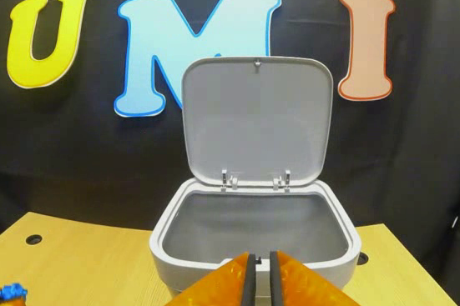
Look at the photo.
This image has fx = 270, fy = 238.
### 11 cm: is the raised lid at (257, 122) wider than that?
yes

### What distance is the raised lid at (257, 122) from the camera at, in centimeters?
That's 35.1 cm.

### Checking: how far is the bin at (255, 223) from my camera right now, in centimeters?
Its depth is about 41.9 cm.

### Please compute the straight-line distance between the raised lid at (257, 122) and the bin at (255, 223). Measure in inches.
That's roughly 7.7 in.

